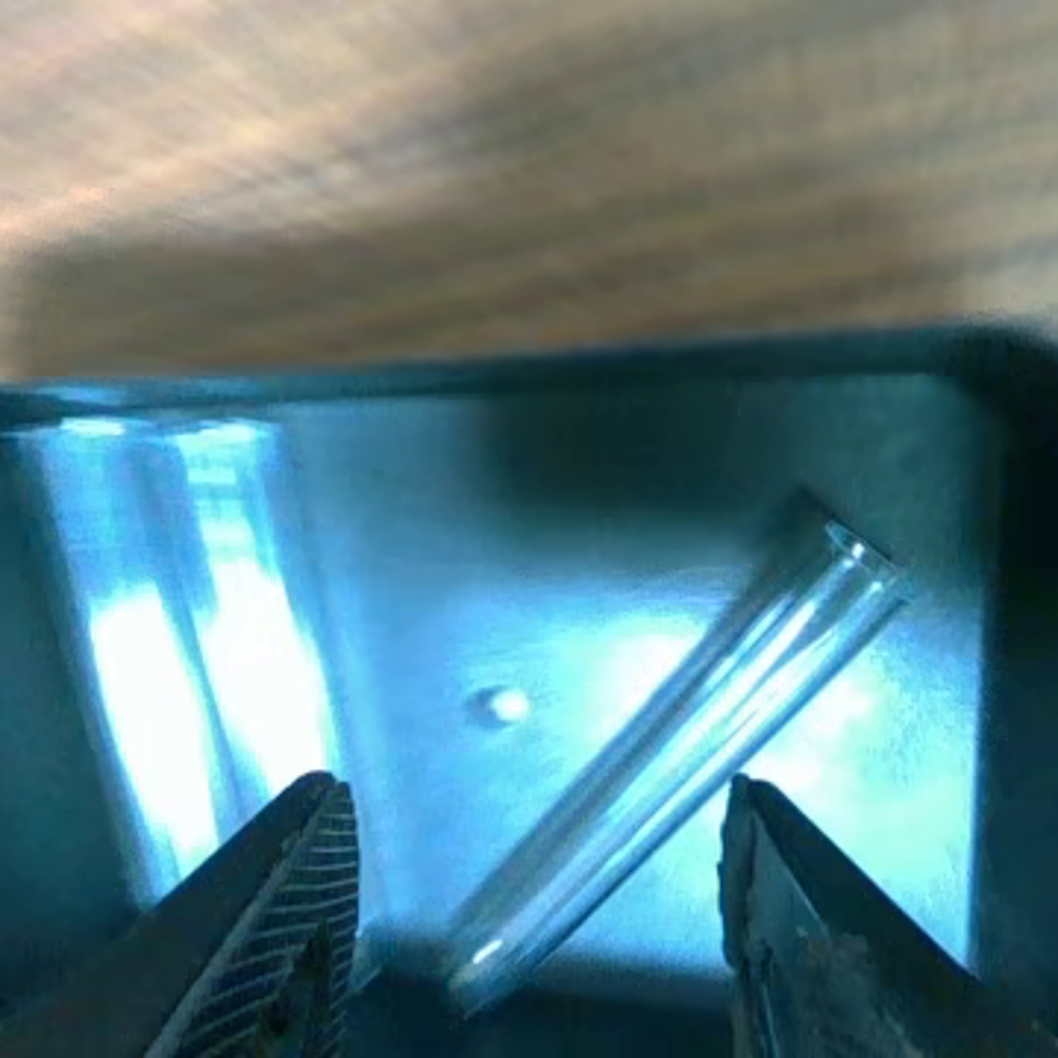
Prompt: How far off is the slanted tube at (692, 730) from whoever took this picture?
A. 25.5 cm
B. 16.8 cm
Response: B

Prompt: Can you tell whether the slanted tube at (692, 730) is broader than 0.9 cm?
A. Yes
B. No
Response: A

